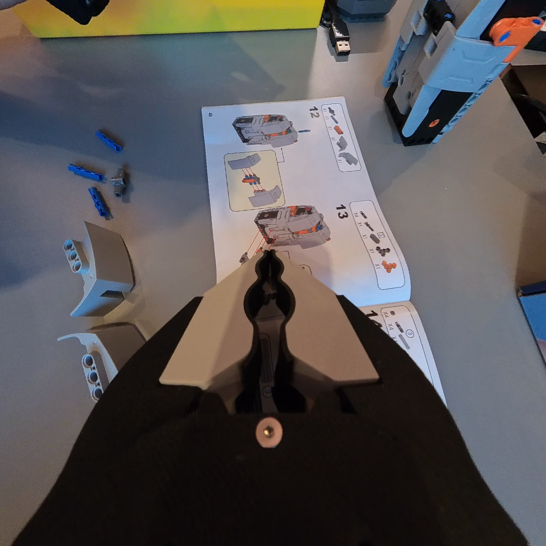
How much distance lies between the spot at (24, 117) and the small grey connector at (119, 181), point to point? Report lengths in meters. -> 0.108
distance camera the small grey connector at (119, 181)
Report lengths in meters. -> 0.162
Camera distance of the spot at (96, 3)? Report lengths in meters. -> 0.147
Range to the booklet at (295, 183)? Report lengths in meters. -> 0.171
I'd like to know the distance between the booklet at (295, 183) and the spot at (536, 57). Report lengths in meters. -> 0.307
Measure the spot at (314, 319) to the spot at (96, 3), straight line. Report lengths in meters. -> 0.237
Out of the spot at (314, 319) and the spot at (24, 117), which is closer in? -> spot at (314, 319)
